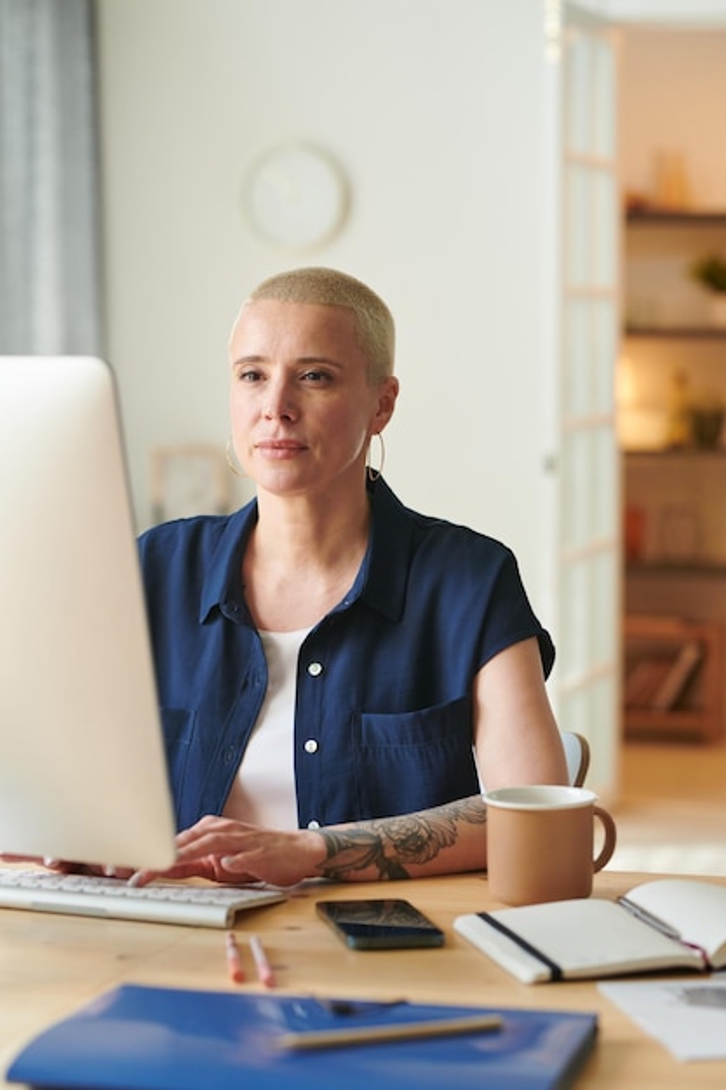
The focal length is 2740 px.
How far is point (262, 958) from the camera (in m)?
2.024
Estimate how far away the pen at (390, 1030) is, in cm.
184.7
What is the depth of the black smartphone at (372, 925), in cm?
211.9
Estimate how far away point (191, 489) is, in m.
6.435
